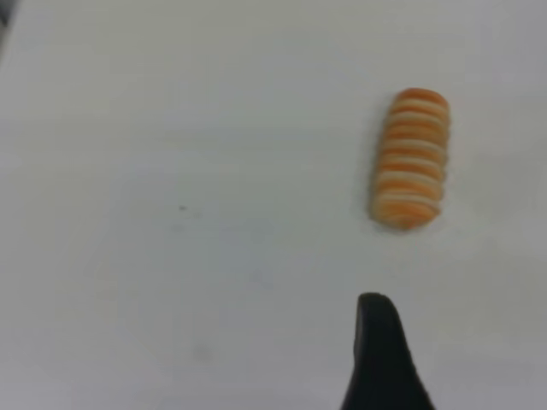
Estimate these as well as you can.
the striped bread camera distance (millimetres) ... 456
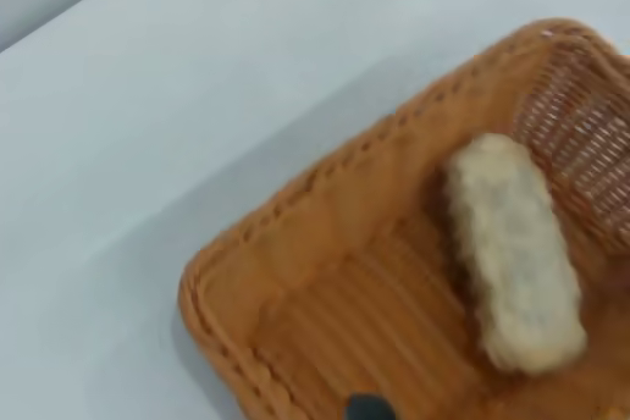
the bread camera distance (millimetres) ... 453
